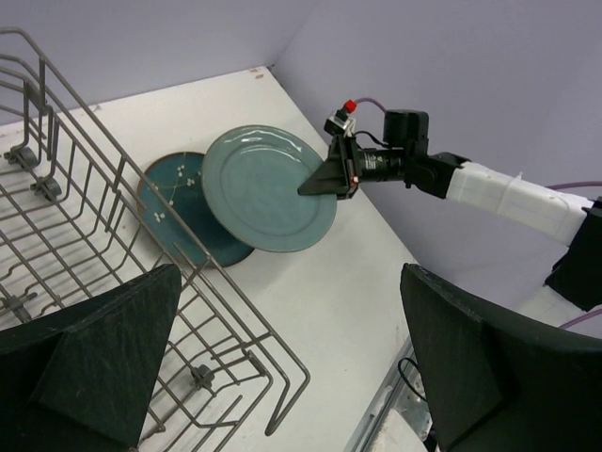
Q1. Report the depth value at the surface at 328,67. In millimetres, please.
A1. 874mm

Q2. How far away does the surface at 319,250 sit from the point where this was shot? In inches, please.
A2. 29.3in

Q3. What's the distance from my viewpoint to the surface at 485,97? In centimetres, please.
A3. 72.3cm

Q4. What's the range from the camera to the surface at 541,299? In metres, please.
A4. 0.515m

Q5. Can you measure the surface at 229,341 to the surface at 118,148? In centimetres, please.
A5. 33.4cm

